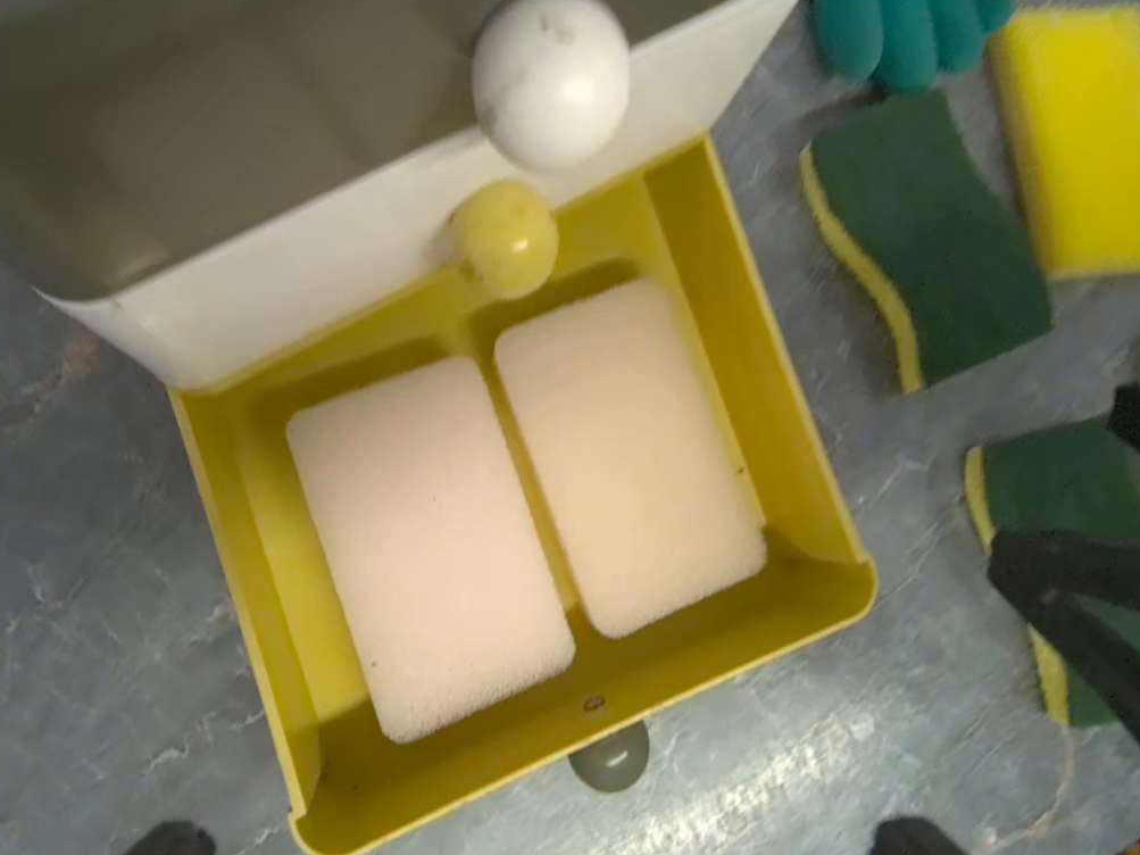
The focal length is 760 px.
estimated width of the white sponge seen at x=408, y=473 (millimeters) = 71
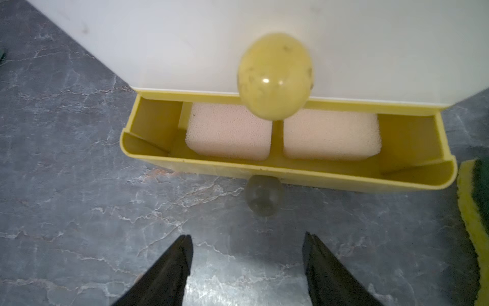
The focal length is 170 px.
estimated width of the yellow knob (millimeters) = 26
